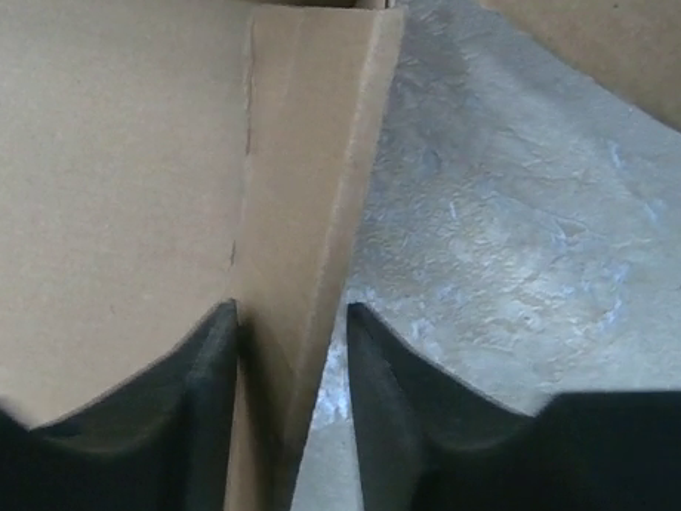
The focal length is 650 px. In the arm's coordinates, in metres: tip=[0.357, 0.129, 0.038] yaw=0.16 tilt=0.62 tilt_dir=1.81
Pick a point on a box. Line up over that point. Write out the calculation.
Box: at (25, 74)
Going straight down, the gripper lands at: (294, 300)
Gap right in the picture: about -0.069 m
Gap up in the picture: about 0.052 m
Picture right, in the arm's axes = (cos(yaw), sin(yaw)) = (cos(0.16), sin(0.16)) = (0.987, 0.159)
Picture up, in the arm's axes = (-sin(yaw), cos(yaw)) = (-0.159, 0.987)
Move = gap right * picture right + gap up * picture up = -0.069 * (0.987, 0.159) + 0.052 * (-0.159, 0.987) = (-0.076, 0.040) m
Goal = tip + move = (0.357, 0.129) + (-0.076, 0.040) = (0.281, 0.169) m
Length of the move = sqrt((-0.076)^2 + 0.040^2) = 0.086 m
Lined up already (within 0.02 m)? 0.086 >= 0.02, so no
